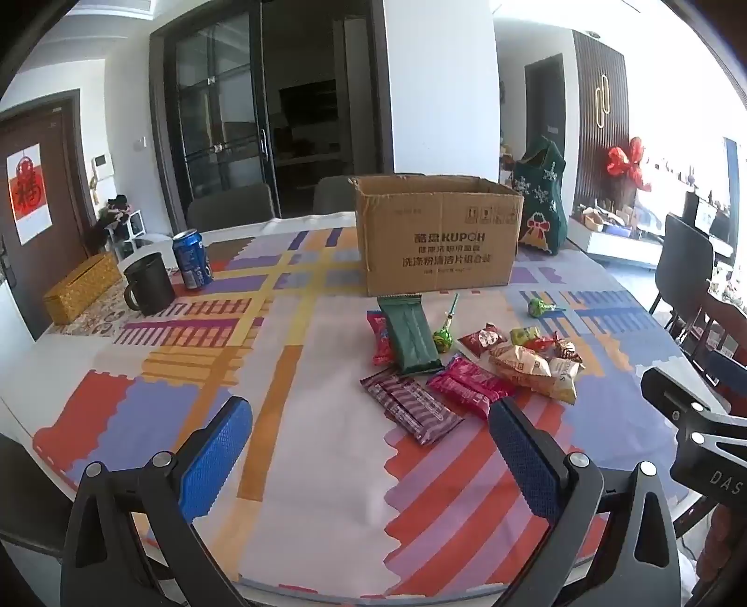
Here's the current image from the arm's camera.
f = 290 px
Stitching this image onto the right end of a panorama, would the blue can at (190, 253) sit nearer the stitch line than the far edge?

Yes.

Viewing this image upside down (turned, not mirrored), which side of the blue can at (190, 253) is the smooth dark green packet at (411, 338) on, left or right?

Left.

Would the camera flash's light be stronger by the time it reached the red wrapper at (385, 357) than at the blue can at (190, 253)?

Yes.

Suppose the blue can at (190, 253) exactly fills one box and the cardboard box at (444, 232) exactly fills another. Which box holds the cardboard box at (444, 232), the bigger box or the smaller box?

The bigger box.

Would it be incorrect to say the red wrapper at (385, 357) sits farther from the lens than the blue can at (190, 253)?

Yes.

